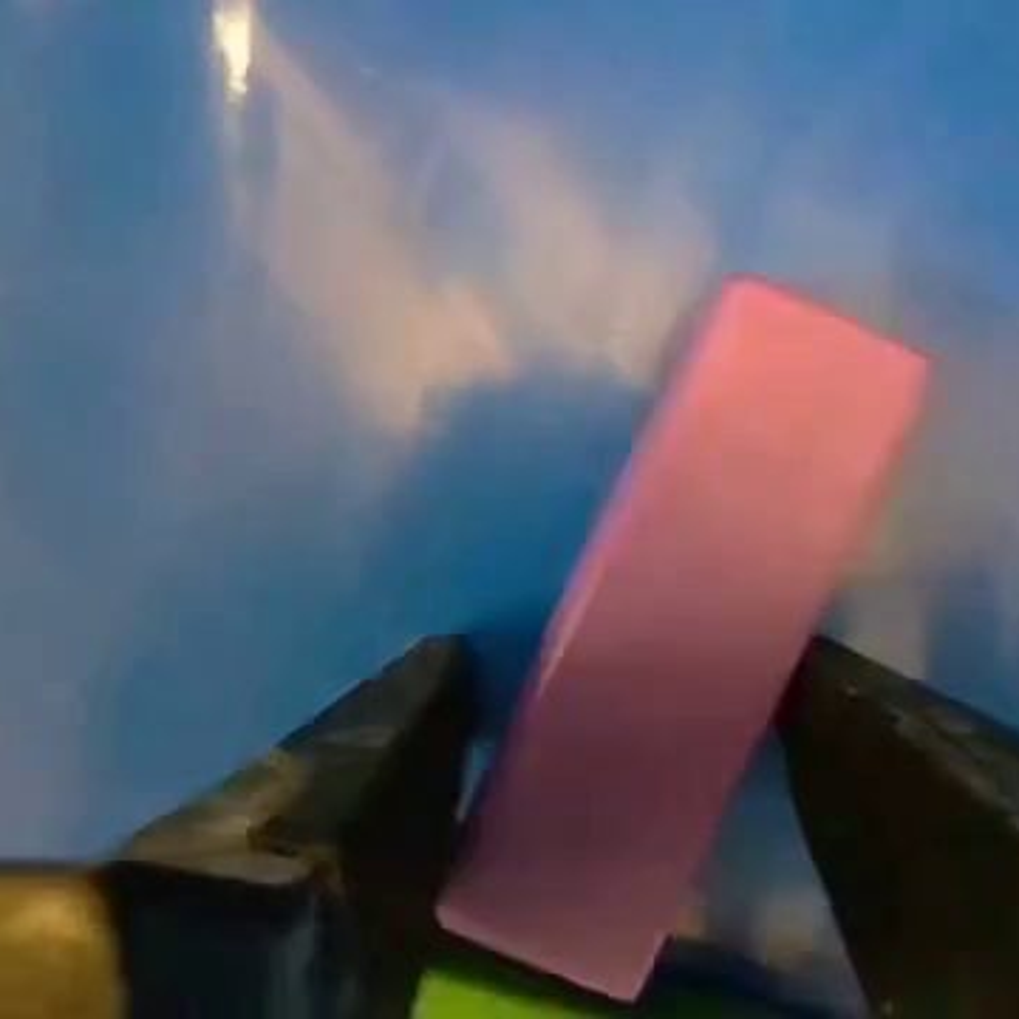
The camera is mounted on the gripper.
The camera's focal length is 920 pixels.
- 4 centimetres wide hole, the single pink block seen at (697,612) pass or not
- yes
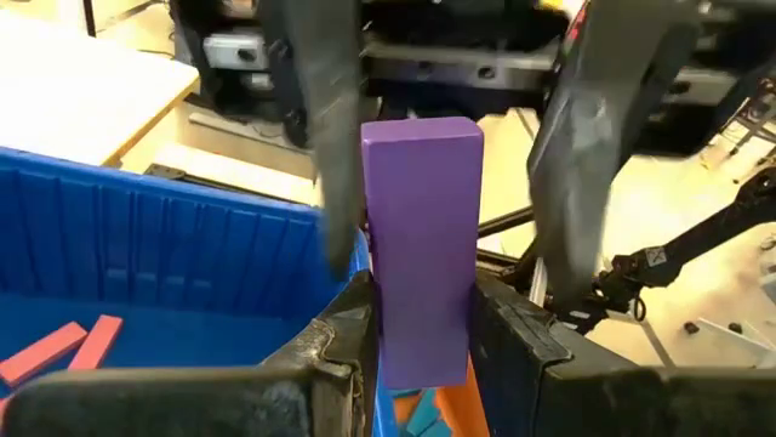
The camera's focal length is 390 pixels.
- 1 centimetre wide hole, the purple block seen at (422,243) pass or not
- no
